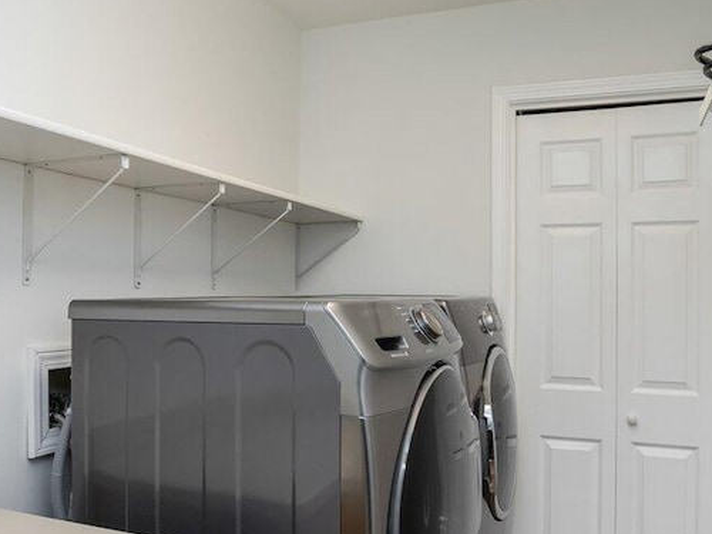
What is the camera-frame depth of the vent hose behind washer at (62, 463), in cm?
174.1
